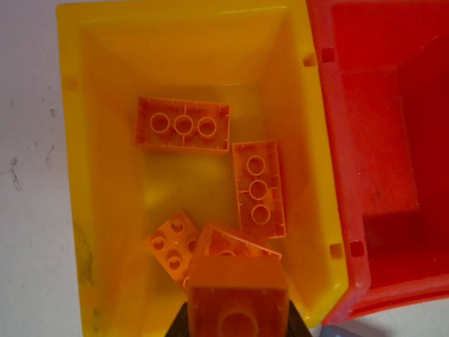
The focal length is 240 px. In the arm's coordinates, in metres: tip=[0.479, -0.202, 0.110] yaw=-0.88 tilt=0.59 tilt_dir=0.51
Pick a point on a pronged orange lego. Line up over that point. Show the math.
Pronged orange lego: at (238, 288)
Going straight down, the gripper lands at: (231, 317)
Offset right in the image ≈ -0.001 m
Offset up in the image ≈ 0.019 m
Image right, in the arm's axes = (cos(yaw), sin(yaw)) = (cos(-0.88), sin(-0.88)) = (0.637, -0.771)
Image up, in the arm's axes = (-sin(yaw), cos(yaw)) = (0.771, 0.637)
Move = offset right * image right + offset up * image up = -0.001 * (0.637, -0.771) + 0.019 * (0.771, 0.637) = (0.014, 0.013) m
Goal = tip + move = (0.479, -0.202) + (0.014, 0.013) = (0.493, -0.189) m
Distance to move = sqrt(0.014^2 + 0.013^2) = 0.019 m
Lined up before moving (within 0.02 m)? 0.019 < 0.02, so yes
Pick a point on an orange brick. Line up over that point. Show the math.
Orange brick: at (183, 126)
Going straight down, the gripper lands at: (231, 317)
Offset right in the image ≈ -0.026 m
Offset up in the image ≈ 0.094 m
Image right, in the arm's axes = (cos(yaw), sin(yaw)) = (cos(-0.88), sin(-0.88)) = (0.637, -0.771)
Image up, in the arm's axes = (-sin(yaw), cos(yaw)) = (0.771, 0.637)
Move = offset right * image right + offset up * image up = -0.026 * (0.637, -0.771) + 0.094 * (0.771, 0.637) = (0.056, 0.080) m
Goal = tip + move = (0.479, -0.202) + (0.056, 0.080) = (0.535, -0.122) m
Distance to move = sqrt(0.056^2 + 0.080^2) = 0.098 m
Lined up before moving (within 0.02 m)? 0.098 >= 0.02, so no
